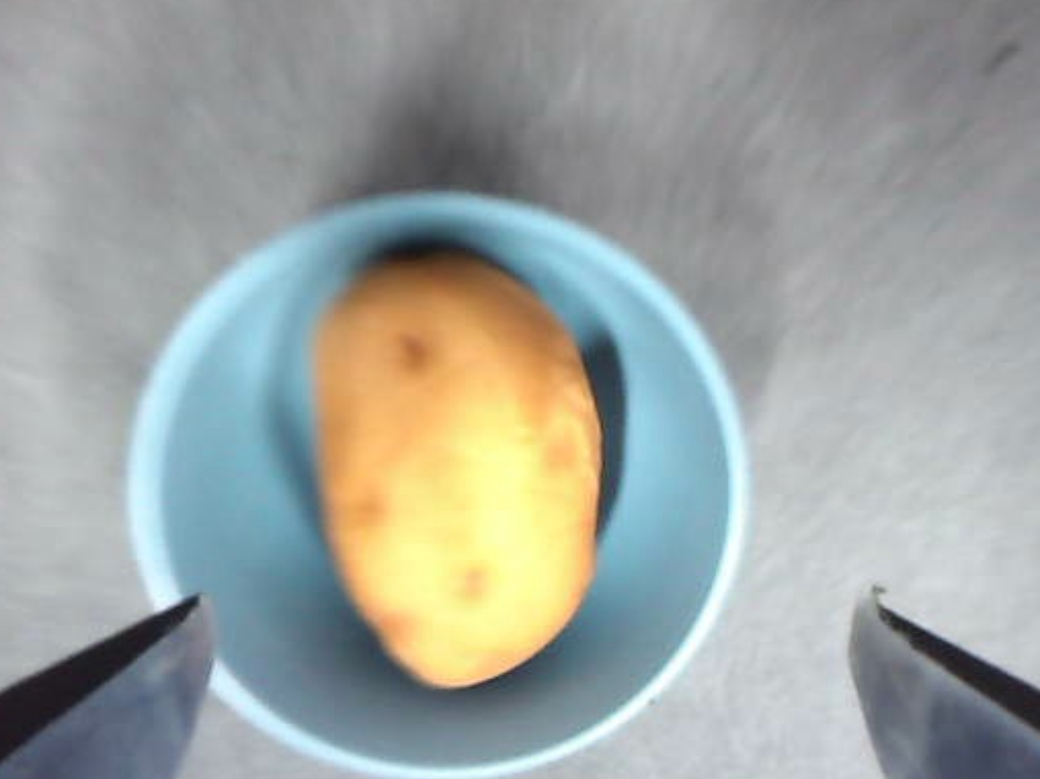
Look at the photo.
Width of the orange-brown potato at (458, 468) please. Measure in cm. 5.9 centimeters.
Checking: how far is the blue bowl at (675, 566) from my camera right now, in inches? 8.2 inches.
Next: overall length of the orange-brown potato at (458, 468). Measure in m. 0.093 meters.
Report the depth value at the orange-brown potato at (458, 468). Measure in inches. 7.1 inches.
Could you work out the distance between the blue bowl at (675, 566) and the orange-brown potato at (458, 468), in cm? 5.9 centimeters.
